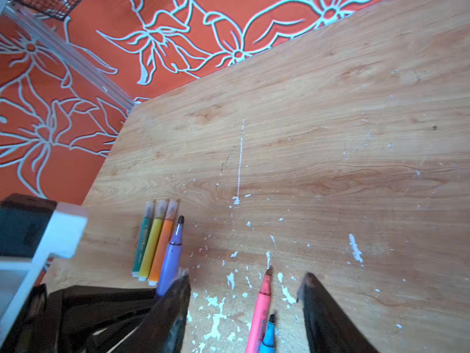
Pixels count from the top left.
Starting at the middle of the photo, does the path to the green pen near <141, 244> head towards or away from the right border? Away from.
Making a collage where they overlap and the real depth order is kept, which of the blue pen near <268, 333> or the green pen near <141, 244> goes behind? The green pen.
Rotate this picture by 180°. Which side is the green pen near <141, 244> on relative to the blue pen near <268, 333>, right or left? Right.
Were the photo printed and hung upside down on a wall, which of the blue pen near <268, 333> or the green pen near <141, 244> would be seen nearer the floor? The green pen.
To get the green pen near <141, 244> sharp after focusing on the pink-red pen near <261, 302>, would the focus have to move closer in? No.
